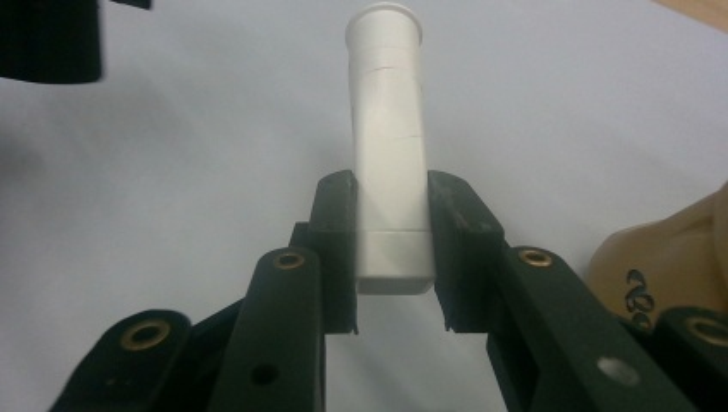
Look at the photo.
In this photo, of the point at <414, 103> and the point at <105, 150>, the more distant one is the point at <105, 150>.
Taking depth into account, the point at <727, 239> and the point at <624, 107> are 14 centimetres apart.
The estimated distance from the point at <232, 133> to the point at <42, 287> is 10 centimetres.
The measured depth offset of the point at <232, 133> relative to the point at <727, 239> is 10 centimetres.
